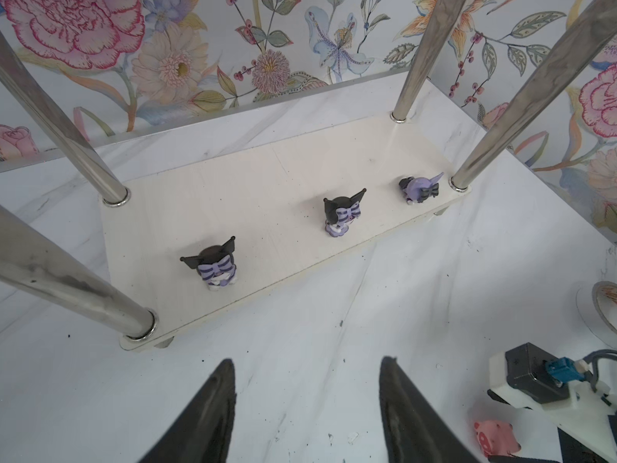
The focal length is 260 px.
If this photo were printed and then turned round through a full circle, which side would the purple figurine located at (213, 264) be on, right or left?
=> Left.
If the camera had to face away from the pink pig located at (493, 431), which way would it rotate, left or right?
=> Left.
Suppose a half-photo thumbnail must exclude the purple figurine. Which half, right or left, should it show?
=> Right.
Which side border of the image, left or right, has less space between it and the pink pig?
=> Right.
